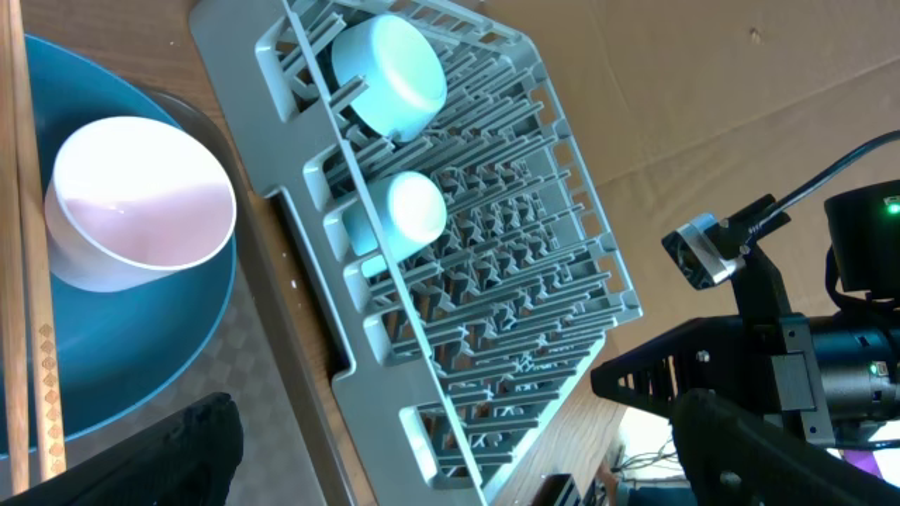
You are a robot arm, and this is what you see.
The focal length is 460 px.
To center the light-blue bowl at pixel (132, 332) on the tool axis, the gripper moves 0.180 m to the left and 0.080 m down.
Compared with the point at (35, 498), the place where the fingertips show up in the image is higher.
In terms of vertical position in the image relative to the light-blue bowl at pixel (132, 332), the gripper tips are further down.
